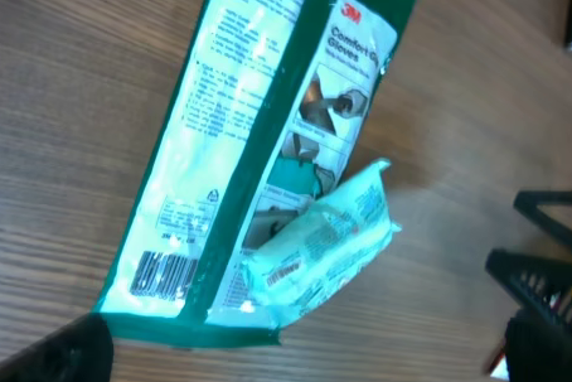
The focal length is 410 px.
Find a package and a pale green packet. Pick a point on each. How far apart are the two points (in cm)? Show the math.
Package: at (301, 25), depth ≈ 25.7 cm
Pale green packet: at (324, 247), depth ≈ 27.3 cm
Difference across the image ≈ 14.3 cm
Depth difference = 27.3 − 25.7 = 1.6 cm
Total distance = √(difference across the image² + depth difference²) = √(14.3² + 1.6²) = 14.4 cm
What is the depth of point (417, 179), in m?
0.34
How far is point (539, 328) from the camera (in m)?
0.09
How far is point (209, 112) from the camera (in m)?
0.25
